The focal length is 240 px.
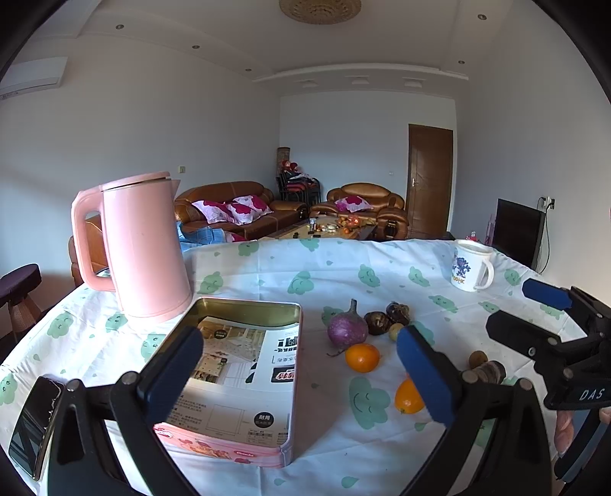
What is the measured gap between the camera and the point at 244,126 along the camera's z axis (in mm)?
3404

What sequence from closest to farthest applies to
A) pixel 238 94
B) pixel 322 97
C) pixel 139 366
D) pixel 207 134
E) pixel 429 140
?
pixel 139 366, pixel 207 134, pixel 238 94, pixel 429 140, pixel 322 97

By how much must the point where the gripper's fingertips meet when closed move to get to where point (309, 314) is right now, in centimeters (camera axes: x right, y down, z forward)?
(1.6, 4.9, 23.0)

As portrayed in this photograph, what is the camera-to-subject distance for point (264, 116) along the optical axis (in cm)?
379.7

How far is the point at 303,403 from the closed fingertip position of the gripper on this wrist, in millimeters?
132

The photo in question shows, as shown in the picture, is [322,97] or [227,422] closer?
[227,422]

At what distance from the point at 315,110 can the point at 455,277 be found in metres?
4.673

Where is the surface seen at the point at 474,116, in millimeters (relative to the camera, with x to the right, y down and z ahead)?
(2605, -2158, 2219)

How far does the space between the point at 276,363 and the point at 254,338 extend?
0.186 ft

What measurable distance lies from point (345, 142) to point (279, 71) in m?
1.828

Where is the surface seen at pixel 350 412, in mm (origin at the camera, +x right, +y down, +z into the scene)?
(51, 149, 191)

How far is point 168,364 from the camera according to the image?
2.80 inches

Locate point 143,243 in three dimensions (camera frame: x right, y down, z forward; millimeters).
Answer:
(-222, -25, 281)

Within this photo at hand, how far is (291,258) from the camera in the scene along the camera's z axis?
482 millimetres

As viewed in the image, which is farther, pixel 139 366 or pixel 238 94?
pixel 238 94

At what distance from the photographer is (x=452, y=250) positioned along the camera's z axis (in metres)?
0.520

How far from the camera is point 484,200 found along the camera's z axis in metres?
2.290

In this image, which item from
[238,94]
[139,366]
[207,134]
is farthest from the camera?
[238,94]

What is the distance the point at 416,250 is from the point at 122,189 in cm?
59.7

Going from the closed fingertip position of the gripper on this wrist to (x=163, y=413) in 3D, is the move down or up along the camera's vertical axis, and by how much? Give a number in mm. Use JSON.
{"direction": "down", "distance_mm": 20}

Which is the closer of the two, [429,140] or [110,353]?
[110,353]

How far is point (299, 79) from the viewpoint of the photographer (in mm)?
3253

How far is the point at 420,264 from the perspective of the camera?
494 mm

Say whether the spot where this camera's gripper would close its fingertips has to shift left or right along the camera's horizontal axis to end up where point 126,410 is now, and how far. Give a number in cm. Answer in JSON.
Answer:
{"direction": "left", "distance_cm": 5.2}

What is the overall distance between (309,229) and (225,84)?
9.248 ft

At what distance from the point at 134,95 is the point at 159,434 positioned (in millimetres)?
2952

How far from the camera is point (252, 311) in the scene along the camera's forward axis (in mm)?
313
